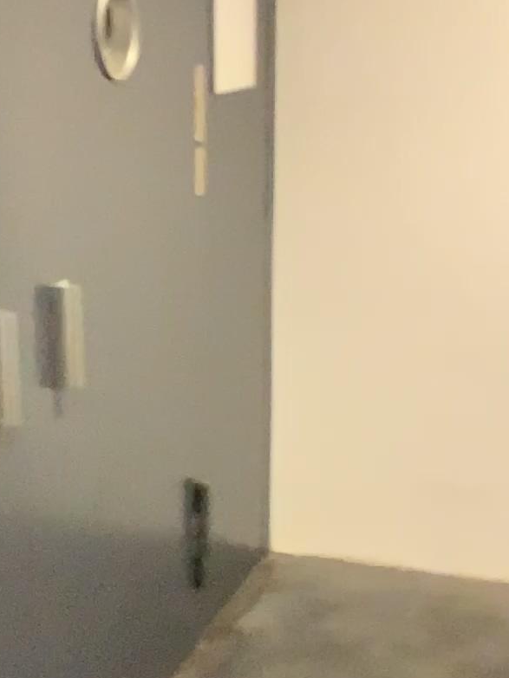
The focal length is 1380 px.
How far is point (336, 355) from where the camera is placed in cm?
391

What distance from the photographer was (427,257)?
3793 mm

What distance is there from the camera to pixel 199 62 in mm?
3240

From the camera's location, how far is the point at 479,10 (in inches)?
142

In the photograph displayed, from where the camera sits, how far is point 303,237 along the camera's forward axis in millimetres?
3833

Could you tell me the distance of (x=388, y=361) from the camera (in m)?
3.89

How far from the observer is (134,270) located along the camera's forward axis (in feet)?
9.64

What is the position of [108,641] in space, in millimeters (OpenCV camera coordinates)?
(-314, 651, 2929)

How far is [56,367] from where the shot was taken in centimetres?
255

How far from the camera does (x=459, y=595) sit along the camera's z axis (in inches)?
151
